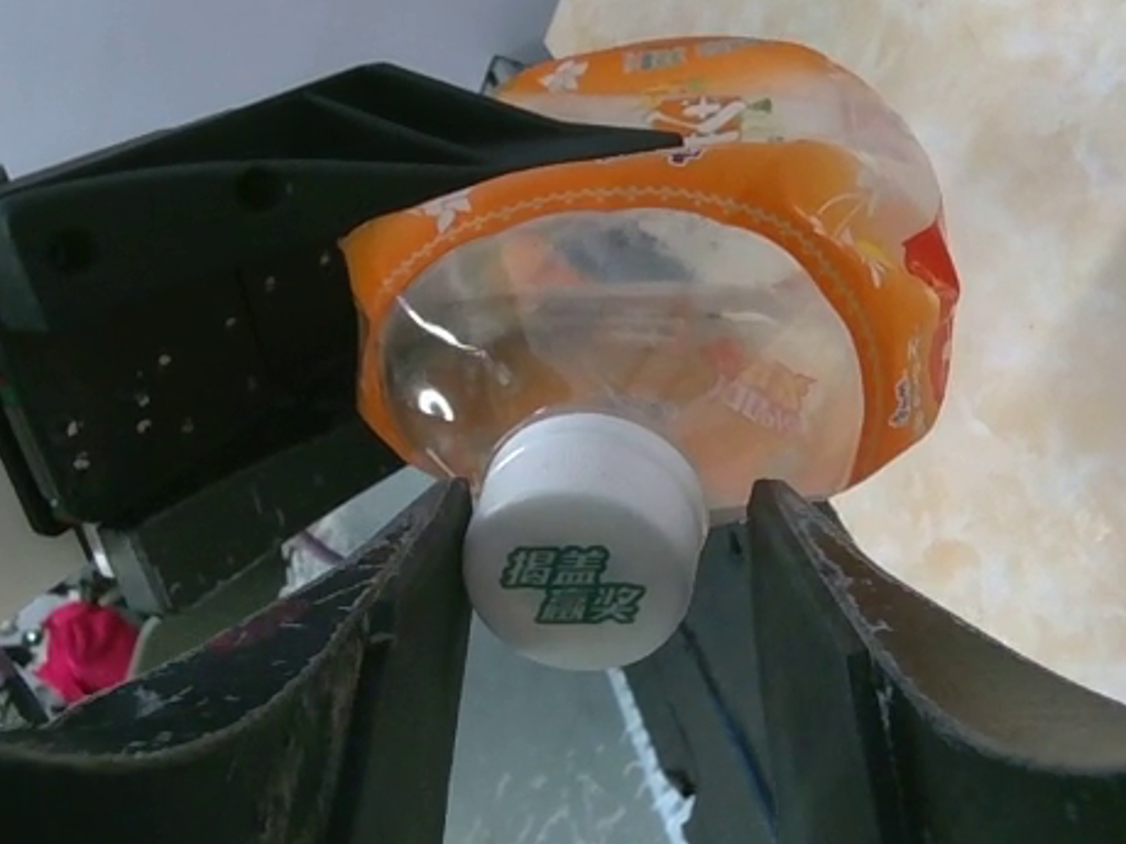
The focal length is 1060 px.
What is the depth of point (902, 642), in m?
0.09
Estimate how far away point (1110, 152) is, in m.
0.32
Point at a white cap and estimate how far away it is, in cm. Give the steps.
Pixel: (586, 527)
Endpoints: (556, 667), (613, 416)
Size in pixels = sqrt((613 - 556)**2 + (667 - 416)**2) = 257 px
Real size ~ 3.2 cm
Depth = focal length * real size / size in pixels = 1060 * 3.2 / 257 = 13.2 cm
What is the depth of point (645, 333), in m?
0.16
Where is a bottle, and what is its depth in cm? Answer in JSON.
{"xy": [659, 338], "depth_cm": 16.2}
